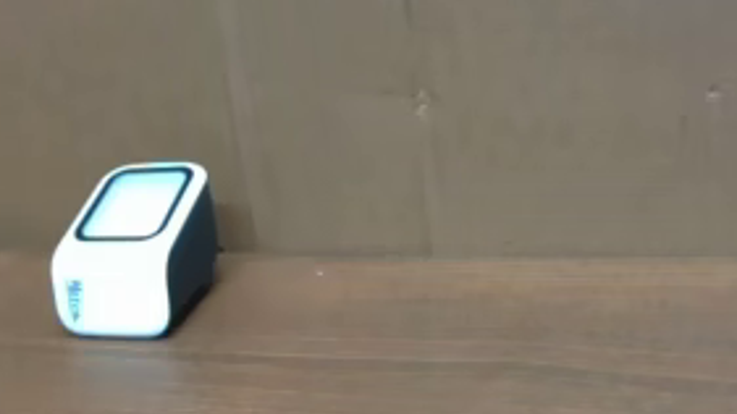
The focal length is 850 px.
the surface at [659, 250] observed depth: 60.5 cm
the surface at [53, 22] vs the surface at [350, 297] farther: the surface at [53, 22]
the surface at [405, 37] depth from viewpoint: 60.8 cm
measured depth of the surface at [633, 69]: 57.1 cm
